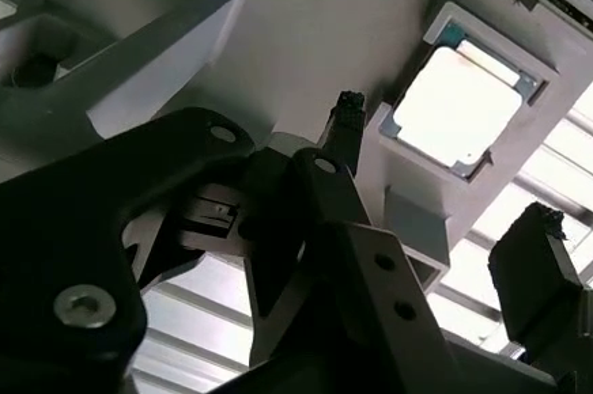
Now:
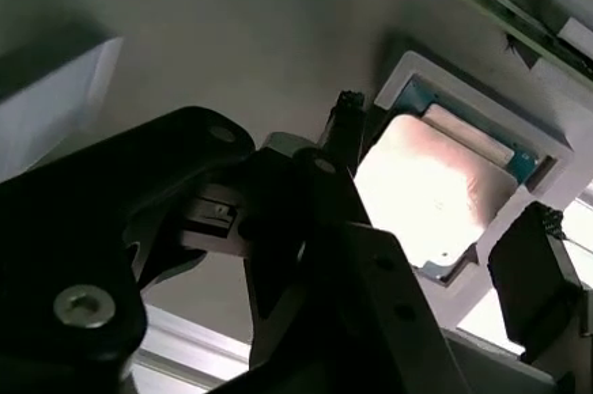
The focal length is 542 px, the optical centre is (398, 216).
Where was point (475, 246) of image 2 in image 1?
[490, 150]
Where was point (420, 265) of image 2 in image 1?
[451, 164]
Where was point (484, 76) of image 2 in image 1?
[499, 22]
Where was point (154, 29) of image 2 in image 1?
out of view
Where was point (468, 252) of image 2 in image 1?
[485, 154]
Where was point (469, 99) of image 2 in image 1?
[489, 36]
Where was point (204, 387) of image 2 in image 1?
hidden
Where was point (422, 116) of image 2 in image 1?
[456, 48]
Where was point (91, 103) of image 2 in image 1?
[220, 41]
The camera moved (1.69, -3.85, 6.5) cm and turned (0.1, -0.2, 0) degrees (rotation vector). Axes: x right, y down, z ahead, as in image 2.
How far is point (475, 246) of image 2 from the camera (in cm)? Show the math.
In image 1: (490, 150)
Lens distortion: small
With the camera's turn undone = (490, 150) rotated by (-0.1, 0.2, 0) degrees = (492, 151)
Disparity in y = 151 - 246 = -95 px
Pixels from centre = 151 - 216 = -65 px
Depth = (focal length * move down - pixels from centre * move ahead) / disparity = (542 * (-3.85) - (-65) * 6.5) / (-95) = (-2086.7 - (-422.5)) / (-95) = -1664.2 / (-95) = 17.5 cm
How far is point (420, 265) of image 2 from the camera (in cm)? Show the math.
In image 1: (451, 164)
Lens distortion: small
With the camera's turn undone = (451, 164) rotated by (-0.1, 0.2, 0) degrees = (453, 165)
Disparity in y = 165 - 265 = -100 px
Pixels from centre = 165 - 216 = -51 px
Depth = (focal length * move down - pixels from centre * move ahead) / disparity = (542 * (-3.85) - (-51) * 6.5) / (-100) = (-2086.7 - (-331.5)) / (-100) = -1755.2 / (-100) = 17.6 cm
